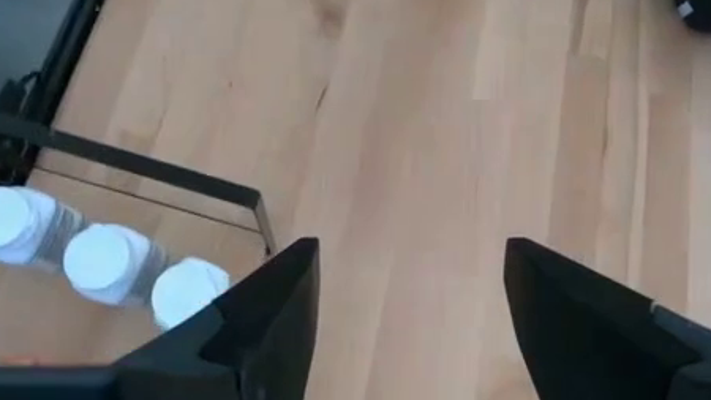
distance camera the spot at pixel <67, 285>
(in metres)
Its depth is about 0.390 metres.
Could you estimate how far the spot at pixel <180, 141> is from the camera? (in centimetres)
About 47.5 centimetres from the camera.
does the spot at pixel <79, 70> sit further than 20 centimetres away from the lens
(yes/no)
Yes.
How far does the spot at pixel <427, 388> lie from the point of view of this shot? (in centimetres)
Looks like 44.2 centimetres.
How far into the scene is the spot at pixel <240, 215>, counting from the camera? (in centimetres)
46.3 centimetres, roughly.
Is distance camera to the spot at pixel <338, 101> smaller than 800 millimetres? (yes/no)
Yes.
